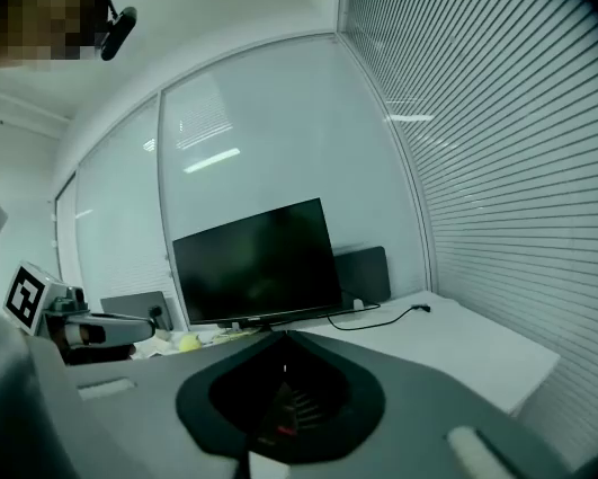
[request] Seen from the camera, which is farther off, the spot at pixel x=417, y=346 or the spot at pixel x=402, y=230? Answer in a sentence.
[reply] That's the spot at pixel x=402, y=230.
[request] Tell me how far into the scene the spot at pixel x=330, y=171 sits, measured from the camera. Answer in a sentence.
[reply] The spot at pixel x=330, y=171 sits about 0.749m away.
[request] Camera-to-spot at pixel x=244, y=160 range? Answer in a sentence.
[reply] The spot at pixel x=244, y=160 sits about 0.783m away.
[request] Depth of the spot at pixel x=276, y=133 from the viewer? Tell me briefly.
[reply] About 0.770m from the camera.
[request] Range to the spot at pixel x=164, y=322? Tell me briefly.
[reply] Around 0.740m.
